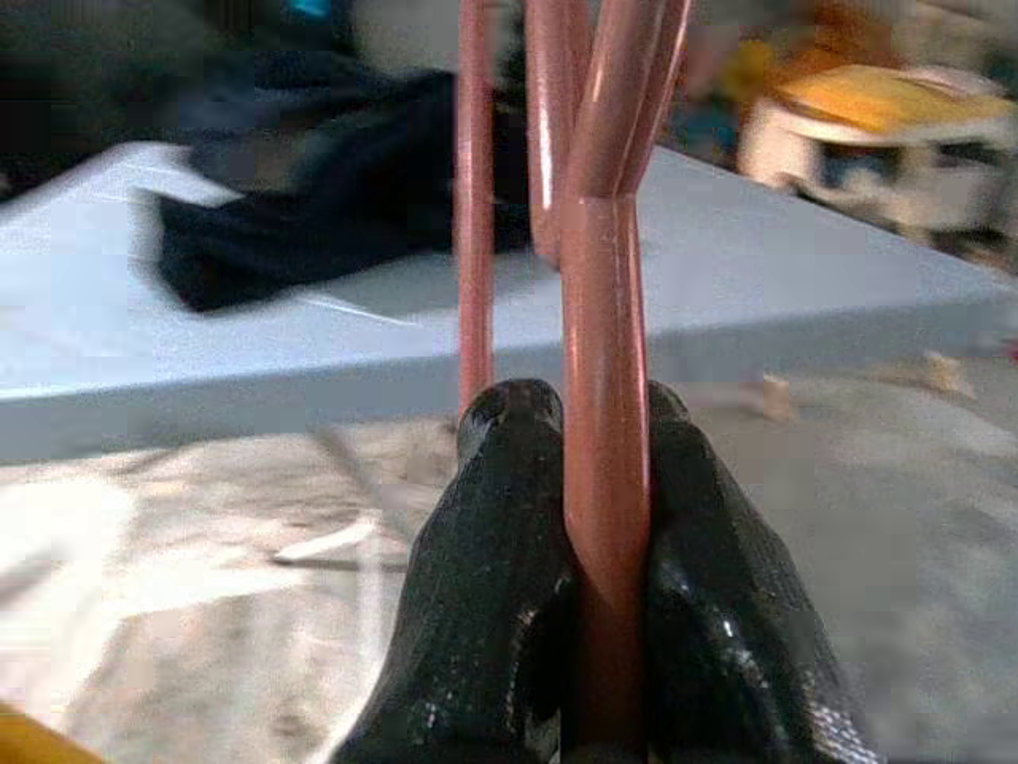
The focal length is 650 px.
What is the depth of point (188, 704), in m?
0.960
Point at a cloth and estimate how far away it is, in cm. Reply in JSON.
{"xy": [358, 198], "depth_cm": 40.9}
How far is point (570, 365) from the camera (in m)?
0.065
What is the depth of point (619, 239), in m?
0.065
